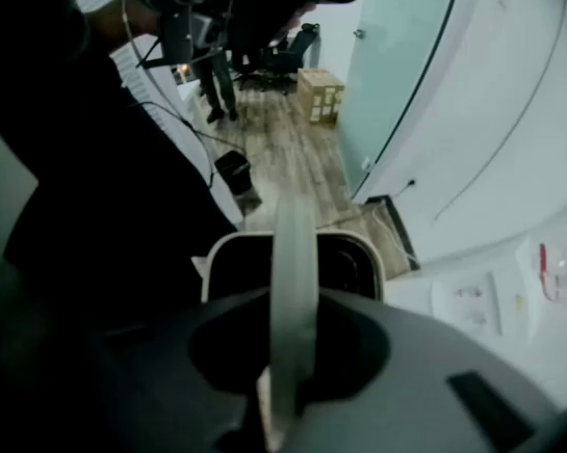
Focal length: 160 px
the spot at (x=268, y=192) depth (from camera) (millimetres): 1177
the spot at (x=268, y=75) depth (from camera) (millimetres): 1967
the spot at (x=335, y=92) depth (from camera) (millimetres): 1210
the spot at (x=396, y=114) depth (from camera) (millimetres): 500
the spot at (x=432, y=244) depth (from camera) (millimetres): 714
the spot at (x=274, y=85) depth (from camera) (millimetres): 1989
